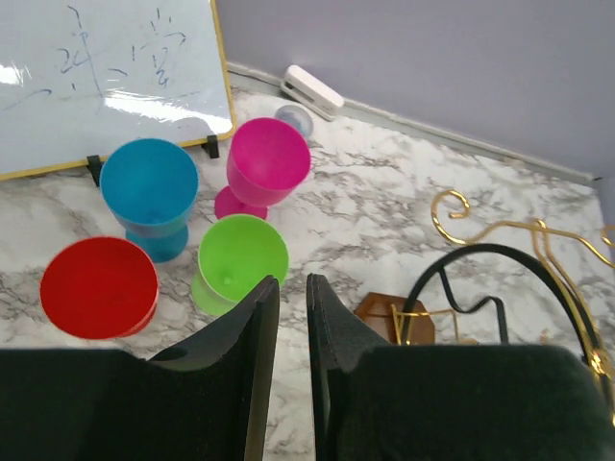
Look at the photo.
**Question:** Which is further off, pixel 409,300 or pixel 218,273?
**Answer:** From the camera's viewpoint, the farther of pixel 409,300 and pixel 218,273 is pixel 409,300.

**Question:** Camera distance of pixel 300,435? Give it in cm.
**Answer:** Pixel 300,435 appears at a camera distance of 47.1 cm.

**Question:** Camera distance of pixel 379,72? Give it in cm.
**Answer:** Looking through the camera, pixel 379,72 is about 60.8 cm away.

